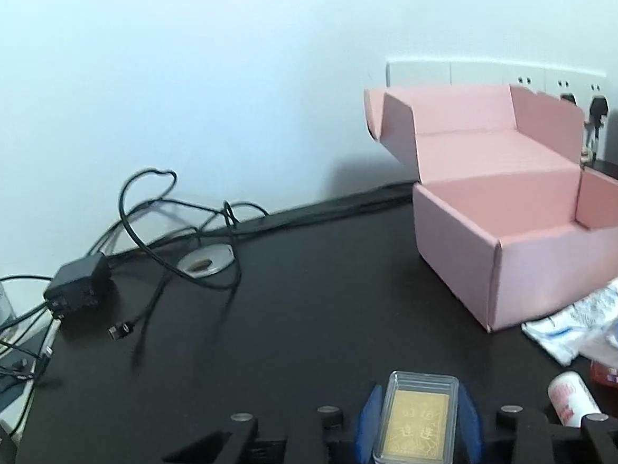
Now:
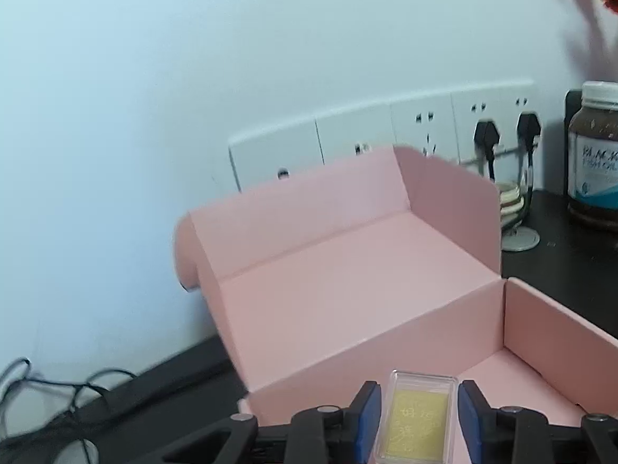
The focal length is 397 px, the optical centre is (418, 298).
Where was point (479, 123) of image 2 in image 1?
[563, 95]
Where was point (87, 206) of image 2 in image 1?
[269, 74]
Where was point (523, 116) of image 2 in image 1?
[595, 98]
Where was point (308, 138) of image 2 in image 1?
[443, 72]
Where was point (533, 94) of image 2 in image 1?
[605, 85]
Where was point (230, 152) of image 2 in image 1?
[387, 66]
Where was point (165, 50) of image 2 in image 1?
out of view
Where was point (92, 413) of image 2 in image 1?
[227, 231]
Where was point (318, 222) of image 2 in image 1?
[456, 120]
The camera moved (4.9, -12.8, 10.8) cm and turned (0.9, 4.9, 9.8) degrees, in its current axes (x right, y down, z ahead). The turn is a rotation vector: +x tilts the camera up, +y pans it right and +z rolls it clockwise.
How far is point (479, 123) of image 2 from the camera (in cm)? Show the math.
Same point in image 1: (563, 95)
Lens distortion: too large to triangulate
Depth by eye ≈ 45.2 cm
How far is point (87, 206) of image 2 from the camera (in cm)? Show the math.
Same point in image 1: (269, 74)
Lens distortion: too large to triangulate
Depth by eye ≈ 24.2 cm
